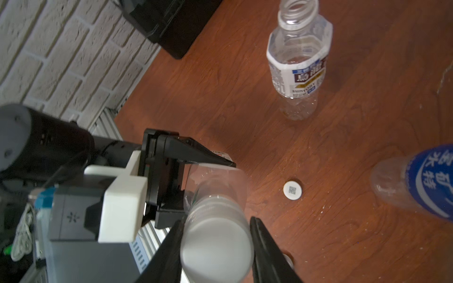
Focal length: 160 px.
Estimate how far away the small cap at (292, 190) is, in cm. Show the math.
Real size ≈ 3.0 cm
Opposite edges: (292, 181), (292, 199)
Size in the image = 199 - 181 = 18 px
Depth = focal length × real size / size in the image = 160 × 3.0 / 18 = 26.7 cm
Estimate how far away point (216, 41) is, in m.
0.435
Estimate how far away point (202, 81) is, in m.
0.427
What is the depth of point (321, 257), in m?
0.251
